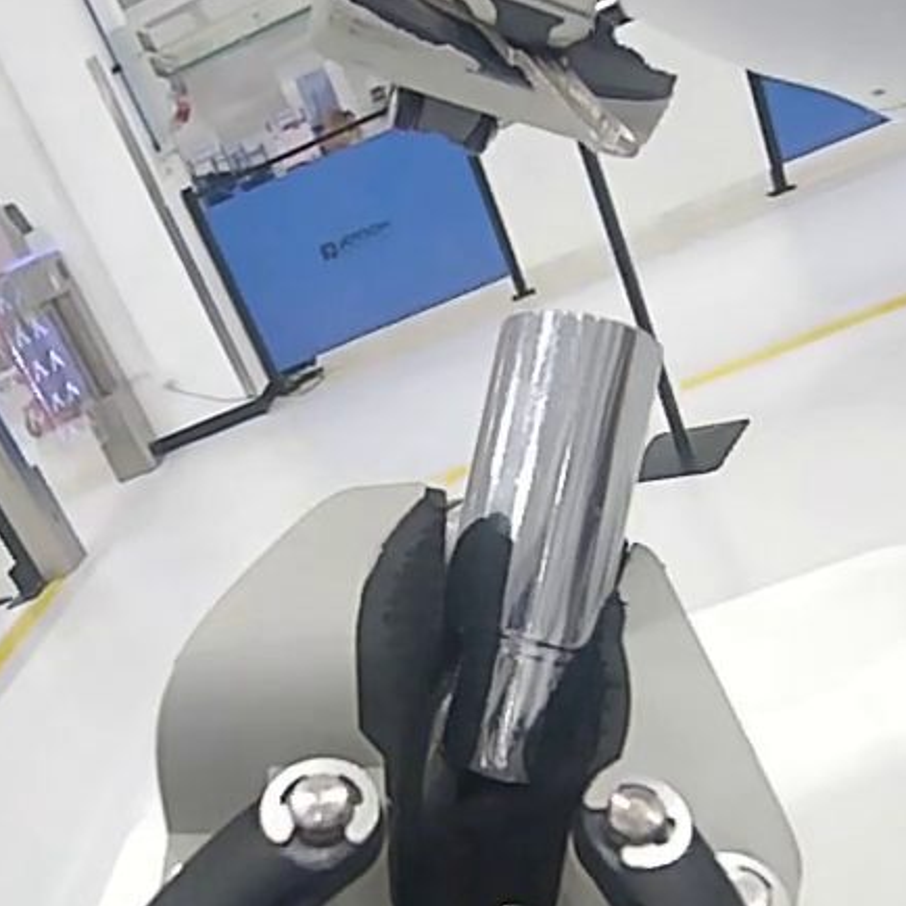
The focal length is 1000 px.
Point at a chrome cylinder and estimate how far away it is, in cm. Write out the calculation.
Pixel: (568, 410)
Opposite edges: (490, 778), (591, 317)
Size in pixels = sqrt((591 - 490)**2 + (778 - 317)**2) = 472 px
Real size ~ 5.1 cm
Distance = focal length * real size / size in pixels = 1000 * 5.1 / 472 = 10.8 cm
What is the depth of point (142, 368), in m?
5.10
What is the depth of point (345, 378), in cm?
518.5
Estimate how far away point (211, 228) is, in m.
5.21
